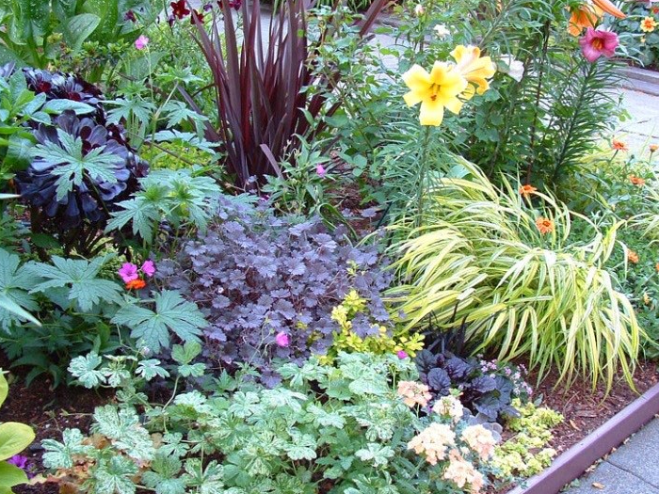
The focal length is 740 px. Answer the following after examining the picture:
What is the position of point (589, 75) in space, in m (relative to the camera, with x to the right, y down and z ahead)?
(1.22, -0.80, 3.43)

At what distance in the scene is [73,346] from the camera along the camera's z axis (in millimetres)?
2381

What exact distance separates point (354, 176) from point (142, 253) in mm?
1224

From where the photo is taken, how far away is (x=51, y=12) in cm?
360

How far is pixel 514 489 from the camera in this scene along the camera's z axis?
2.31m

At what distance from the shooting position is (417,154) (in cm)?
298

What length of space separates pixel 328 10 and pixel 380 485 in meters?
2.33

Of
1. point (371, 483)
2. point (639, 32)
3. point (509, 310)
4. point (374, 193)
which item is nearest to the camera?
point (371, 483)

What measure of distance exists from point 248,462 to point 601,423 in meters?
1.46

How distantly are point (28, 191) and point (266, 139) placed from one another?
153 cm

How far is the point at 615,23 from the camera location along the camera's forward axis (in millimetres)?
3642

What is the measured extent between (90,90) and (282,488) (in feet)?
5.03

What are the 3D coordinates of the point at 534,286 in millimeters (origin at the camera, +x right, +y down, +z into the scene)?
(843, 163, 3033)

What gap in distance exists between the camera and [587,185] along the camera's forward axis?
384 centimetres

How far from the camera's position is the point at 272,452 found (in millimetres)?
1829

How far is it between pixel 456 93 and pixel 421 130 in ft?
1.85

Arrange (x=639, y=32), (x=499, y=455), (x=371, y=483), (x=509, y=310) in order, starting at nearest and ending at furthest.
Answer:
(x=371, y=483)
(x=499, y=455)
(x=509, y=310)
(x=639, y=32)

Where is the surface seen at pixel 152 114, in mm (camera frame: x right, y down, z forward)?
(-720, -539, 3006)

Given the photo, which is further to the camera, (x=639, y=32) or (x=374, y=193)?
(x=639, y=32)

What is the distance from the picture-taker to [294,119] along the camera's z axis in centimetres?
363

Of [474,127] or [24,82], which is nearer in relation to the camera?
[24,82]

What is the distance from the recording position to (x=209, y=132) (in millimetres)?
3526
